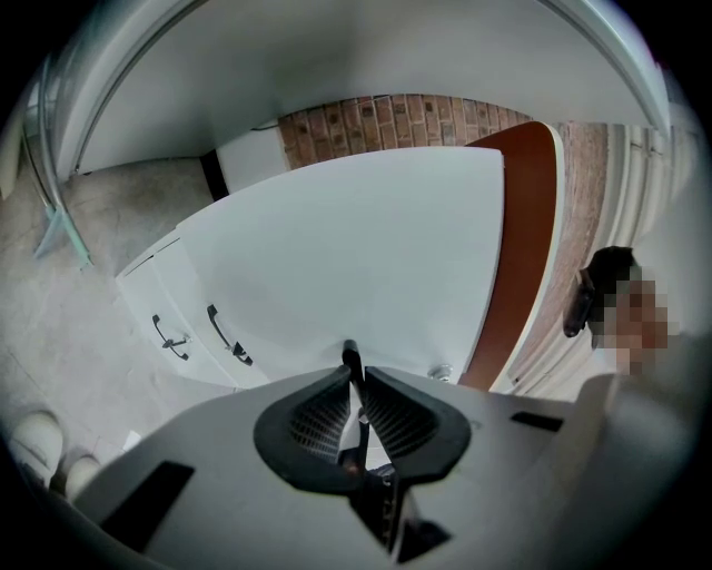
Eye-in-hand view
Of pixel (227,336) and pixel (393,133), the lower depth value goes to pixel (227,336).
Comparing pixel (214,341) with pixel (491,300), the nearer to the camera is pixel (491,300).
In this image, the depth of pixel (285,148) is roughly 511 millimetres.
